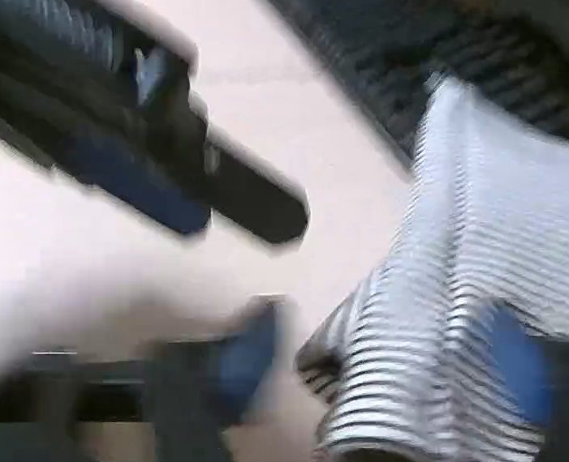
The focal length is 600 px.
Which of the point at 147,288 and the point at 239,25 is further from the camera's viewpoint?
the point at 239,25

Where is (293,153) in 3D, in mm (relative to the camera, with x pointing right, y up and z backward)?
(6, 52, -409)

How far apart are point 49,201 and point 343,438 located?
0.878ft

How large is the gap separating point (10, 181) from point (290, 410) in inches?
9.65

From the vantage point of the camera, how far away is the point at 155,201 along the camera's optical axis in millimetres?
161

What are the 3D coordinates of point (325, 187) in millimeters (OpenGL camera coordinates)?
(26, 27, -379)

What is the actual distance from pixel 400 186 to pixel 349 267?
0.086 meters

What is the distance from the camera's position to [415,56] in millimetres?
440

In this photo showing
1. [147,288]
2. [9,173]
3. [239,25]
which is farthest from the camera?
[239,25]

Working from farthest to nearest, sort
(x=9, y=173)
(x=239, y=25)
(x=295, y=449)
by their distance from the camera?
(x=239, y=25)
(x=9, y=173)
(x=295, y=449)

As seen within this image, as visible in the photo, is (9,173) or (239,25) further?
(239,25)

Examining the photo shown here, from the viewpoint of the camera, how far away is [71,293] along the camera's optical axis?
0.297 m

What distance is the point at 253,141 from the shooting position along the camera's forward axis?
0.420 m

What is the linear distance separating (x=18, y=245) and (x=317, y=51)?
0.295 m

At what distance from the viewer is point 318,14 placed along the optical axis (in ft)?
1.731

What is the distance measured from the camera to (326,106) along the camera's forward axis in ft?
1.516

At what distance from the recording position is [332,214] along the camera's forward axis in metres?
0.356

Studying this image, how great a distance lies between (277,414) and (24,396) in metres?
0.174

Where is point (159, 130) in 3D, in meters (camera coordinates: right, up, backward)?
(-0.029, 0.022, -0.136)

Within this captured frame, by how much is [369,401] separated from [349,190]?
0.231 meters

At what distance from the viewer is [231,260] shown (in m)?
0.322

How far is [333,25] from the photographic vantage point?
1.657ft
